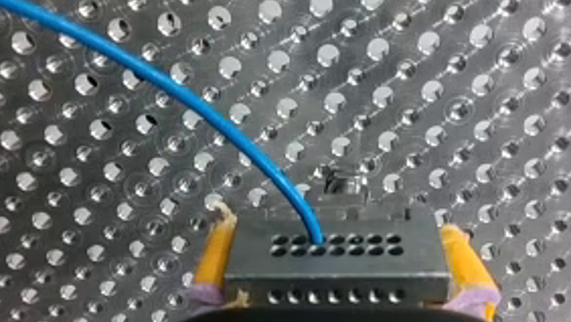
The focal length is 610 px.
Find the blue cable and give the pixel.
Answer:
(152,79)

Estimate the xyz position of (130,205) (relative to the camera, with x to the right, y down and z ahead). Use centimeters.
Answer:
(-6.9, 2.0, 28.1)

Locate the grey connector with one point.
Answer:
(335, 250)

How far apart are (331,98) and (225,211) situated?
0.238 feet

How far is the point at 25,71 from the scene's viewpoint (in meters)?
0.258

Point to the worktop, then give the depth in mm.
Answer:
[557,45], 230 mm

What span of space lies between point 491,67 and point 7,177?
213 mm

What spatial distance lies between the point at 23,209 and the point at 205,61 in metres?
0.113

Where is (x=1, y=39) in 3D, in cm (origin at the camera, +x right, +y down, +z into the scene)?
(-11.3, -4.9, 25.3)

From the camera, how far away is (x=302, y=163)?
26.3cm

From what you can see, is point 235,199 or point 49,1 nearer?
point 49,1

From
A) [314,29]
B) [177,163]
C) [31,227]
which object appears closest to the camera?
[314,29]

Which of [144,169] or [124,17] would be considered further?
[144,169]

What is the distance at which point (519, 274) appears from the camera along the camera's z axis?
0.276 m

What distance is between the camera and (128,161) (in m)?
0.271

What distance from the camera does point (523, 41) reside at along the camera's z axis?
0.231 meters

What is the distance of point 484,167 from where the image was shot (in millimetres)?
257

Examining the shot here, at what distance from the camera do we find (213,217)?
0.917 feet

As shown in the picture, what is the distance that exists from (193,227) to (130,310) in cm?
5.9

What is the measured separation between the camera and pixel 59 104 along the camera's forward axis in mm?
262
